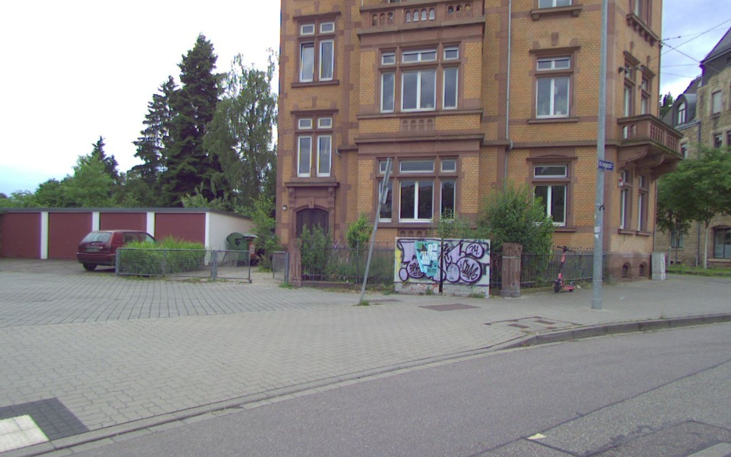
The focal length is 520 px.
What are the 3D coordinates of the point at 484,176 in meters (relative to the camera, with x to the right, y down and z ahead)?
(4.13, -1.73, 18.99)

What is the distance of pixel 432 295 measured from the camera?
13107 millimetres

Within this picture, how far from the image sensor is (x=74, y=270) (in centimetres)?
1751

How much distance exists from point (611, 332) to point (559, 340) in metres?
1.46

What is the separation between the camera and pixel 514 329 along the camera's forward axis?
8.85 meters

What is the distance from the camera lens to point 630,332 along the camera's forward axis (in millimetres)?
9736

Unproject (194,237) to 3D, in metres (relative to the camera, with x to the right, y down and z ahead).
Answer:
(-7.27, 0.34, 21.35)

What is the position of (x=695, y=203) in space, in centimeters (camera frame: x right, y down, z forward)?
(1885, -138, 3237)

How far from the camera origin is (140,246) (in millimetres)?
16070

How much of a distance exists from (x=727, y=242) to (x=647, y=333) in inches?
1682

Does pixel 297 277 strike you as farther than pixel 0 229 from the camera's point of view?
No

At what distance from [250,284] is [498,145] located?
10.0 meters

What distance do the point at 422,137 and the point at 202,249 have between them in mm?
9105

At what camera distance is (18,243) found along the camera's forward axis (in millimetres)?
22974

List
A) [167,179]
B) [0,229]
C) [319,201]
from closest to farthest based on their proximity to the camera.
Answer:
[319,201]
[0,229]
[167,179]

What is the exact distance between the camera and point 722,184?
30.9m

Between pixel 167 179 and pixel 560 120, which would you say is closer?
pixel 560 120

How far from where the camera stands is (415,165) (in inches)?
733

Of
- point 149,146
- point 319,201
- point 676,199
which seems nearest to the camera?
point 319,201

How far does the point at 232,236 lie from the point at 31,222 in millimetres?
9907

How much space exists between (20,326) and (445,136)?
46.1ft

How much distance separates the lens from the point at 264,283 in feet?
48.5
